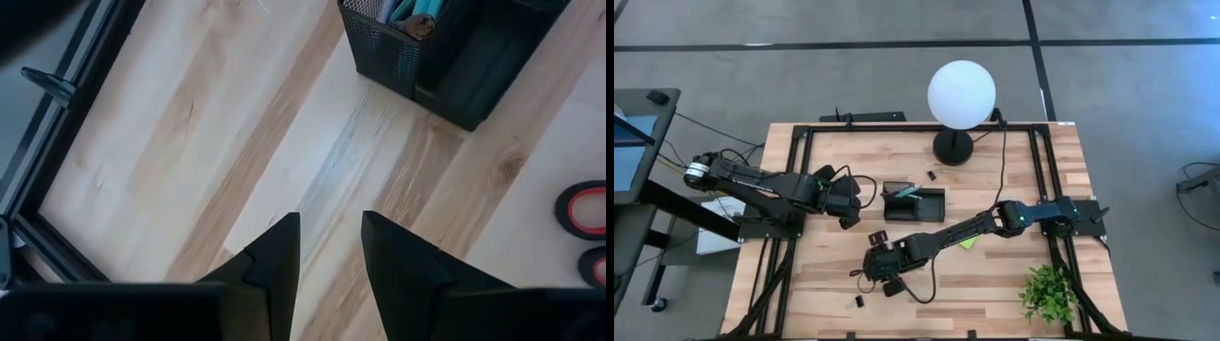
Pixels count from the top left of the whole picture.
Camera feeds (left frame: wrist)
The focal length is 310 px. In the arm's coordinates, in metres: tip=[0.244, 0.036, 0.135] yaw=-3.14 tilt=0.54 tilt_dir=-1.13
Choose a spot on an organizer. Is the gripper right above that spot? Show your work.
Organizer: pixel (445, 47)
Spot straight below the gripper: (362, 221)
Gap right in the image ≈ 0.066 m
Gap up in the image ≈ 0.126 m
Image right, in the arm's axes = (cos(yaw), sin(yaw)) = (cos(-3.14), sin(-3.14)) = (-1.000, -0.002)
Image up, in the arm's axes = (-sin(yaw), cos(yaw)) = (0.002, -1.000)
Move = gap right * image right + gap up * image up = 0.066 * (-1.000, -0.002) + 0.126 * (0.002, -1.000) = (-0.066, -0.126) m
New position = tip + move = (0.244, 0.036) + (-0.066, -0.126) = (0.178, -0.090) m
Distance to move = sqrt((-0.066)^2 + (-0.126)^2) = 0.142 m
Lined up (within 0.02 m)? 0.142 >= 0.02, so no
